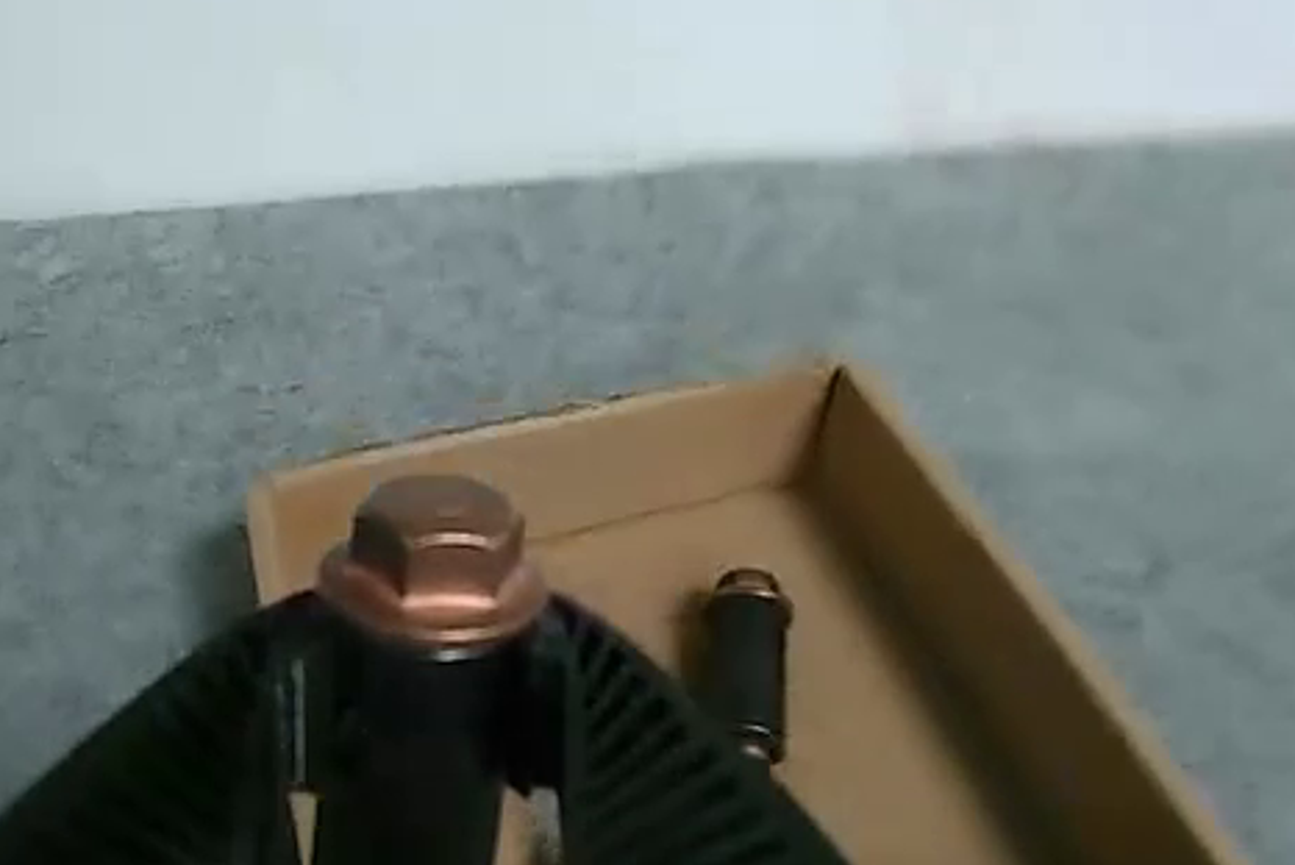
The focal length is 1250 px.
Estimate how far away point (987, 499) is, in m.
0.333
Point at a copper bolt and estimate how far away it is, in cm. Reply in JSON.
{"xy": [432, 568], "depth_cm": 10.8}
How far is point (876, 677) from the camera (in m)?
0.288
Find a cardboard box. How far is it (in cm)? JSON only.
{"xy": [974, 763], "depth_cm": 27.0}
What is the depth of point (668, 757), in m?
0.099
